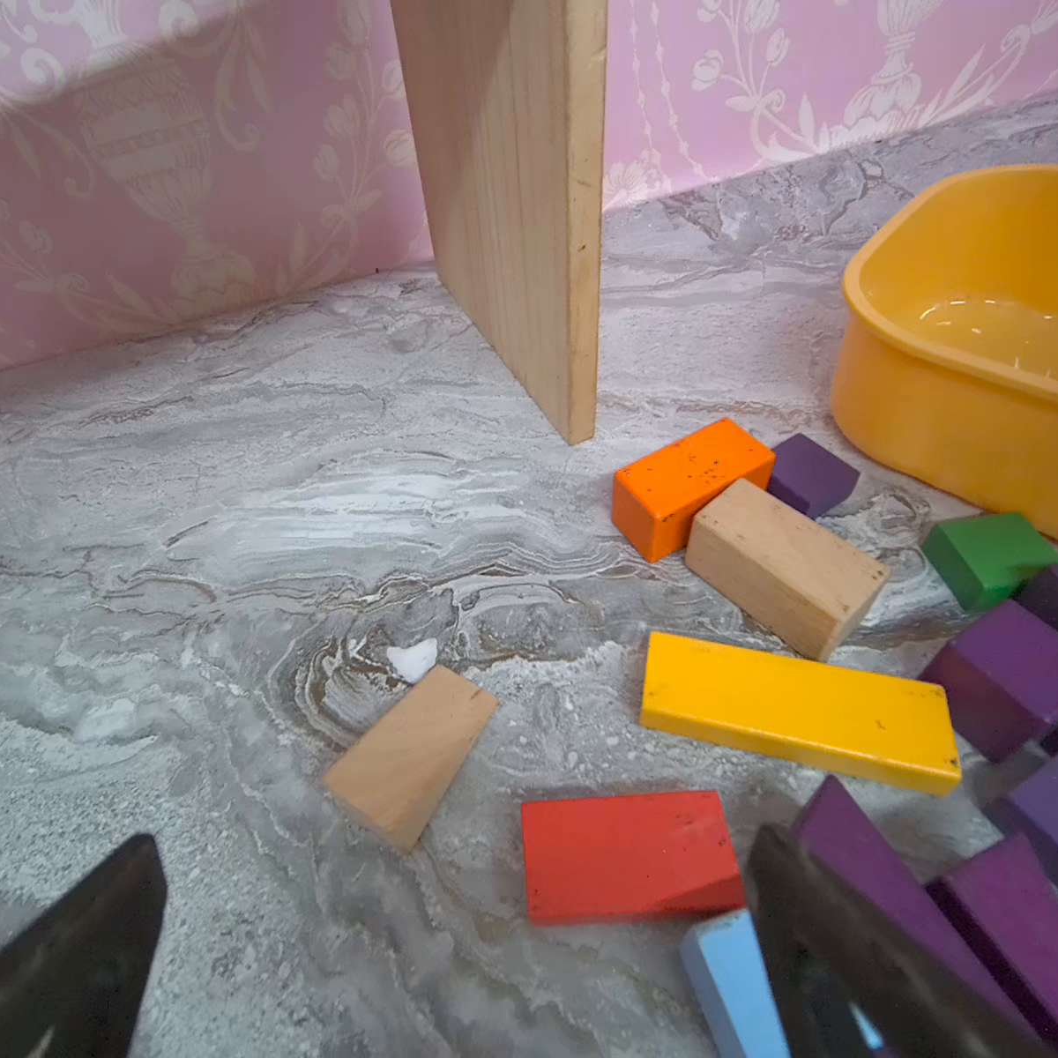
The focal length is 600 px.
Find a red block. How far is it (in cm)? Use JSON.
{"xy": [619, 857], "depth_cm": 17.3}
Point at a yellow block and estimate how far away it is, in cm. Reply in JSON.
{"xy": [866, 725], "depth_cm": 18.6}
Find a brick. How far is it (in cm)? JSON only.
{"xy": [1019, 677], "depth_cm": 17.5}
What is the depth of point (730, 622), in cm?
23.0
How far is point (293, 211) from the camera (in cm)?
44.9
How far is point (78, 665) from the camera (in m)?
0.264
